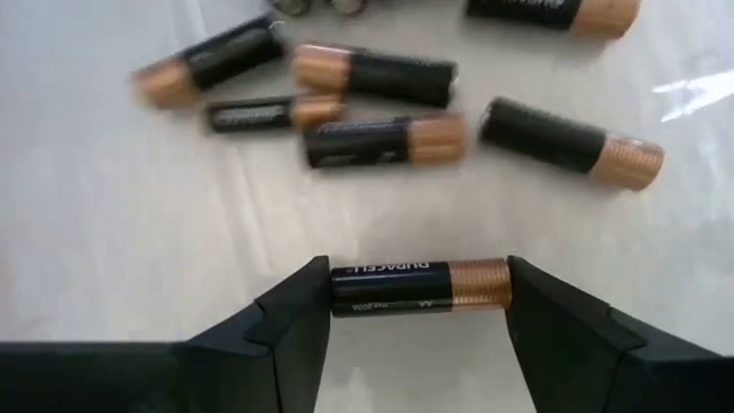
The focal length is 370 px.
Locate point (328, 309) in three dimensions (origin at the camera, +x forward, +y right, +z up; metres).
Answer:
(0.096, -0.011, -0.026)

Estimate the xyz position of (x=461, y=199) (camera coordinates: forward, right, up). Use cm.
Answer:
(11.8, 2.9, 0.4)

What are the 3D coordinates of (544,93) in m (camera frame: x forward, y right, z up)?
(0.119, 0.056, 0.038)

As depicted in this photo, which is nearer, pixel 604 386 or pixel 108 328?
pixel 604 386

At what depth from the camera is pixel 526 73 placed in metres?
0.120

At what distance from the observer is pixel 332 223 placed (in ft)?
0.392

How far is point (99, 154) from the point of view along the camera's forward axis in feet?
0.419

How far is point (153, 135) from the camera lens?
0.127 metres

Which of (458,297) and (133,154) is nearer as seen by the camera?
(458,297)

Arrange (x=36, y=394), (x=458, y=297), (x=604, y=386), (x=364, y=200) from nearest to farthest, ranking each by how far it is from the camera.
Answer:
(x=36, y=394)
(x=604, y=386)
(x=458, y=297)
(x=364, y=200)

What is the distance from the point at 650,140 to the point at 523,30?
54 mm

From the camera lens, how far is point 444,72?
110 millimetres

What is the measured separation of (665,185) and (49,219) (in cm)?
20.3

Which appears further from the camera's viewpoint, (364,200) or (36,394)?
(364,200)

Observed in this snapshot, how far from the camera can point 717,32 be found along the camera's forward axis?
118 mm

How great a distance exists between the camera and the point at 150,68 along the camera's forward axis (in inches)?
4.69

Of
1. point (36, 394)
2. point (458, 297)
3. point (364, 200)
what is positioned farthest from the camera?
point (364, 200)

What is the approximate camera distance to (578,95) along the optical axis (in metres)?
0.119

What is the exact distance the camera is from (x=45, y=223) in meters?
0.126

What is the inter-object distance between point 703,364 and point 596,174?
74mm

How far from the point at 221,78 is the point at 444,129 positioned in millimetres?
73

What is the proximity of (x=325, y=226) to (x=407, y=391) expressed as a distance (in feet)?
0.186
